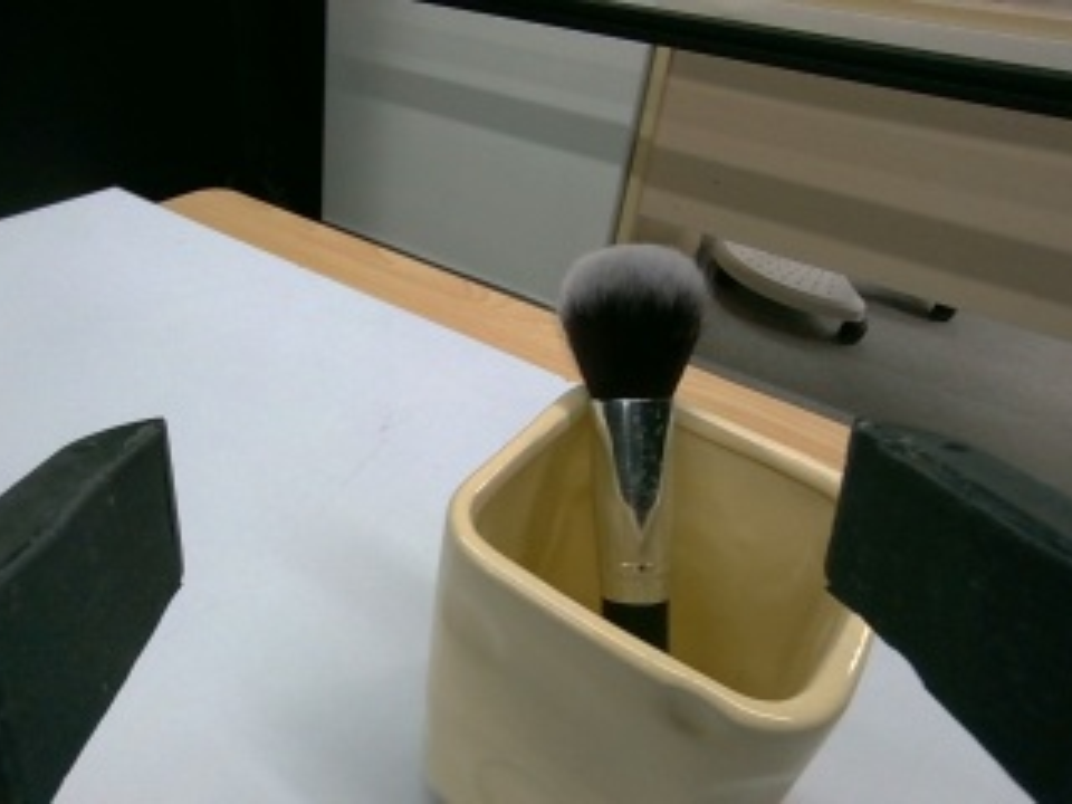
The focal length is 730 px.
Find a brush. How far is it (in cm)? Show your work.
Position in the image: (631, 289)
Opposite edges: (600, 590), (638, 244)
Size in the image = sqrt((638 - 600)^2 + (590 - 244)^2) = 348 px
True size ≈ 8.8 cm
Distance = focal length * true size / size in the image = 730 * 8.8 / 348 = 18.5 cm
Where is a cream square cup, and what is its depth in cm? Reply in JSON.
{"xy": [577, 715], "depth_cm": 14.3}
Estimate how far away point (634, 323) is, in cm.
17.1
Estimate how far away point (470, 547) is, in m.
0.146
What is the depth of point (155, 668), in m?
0.239
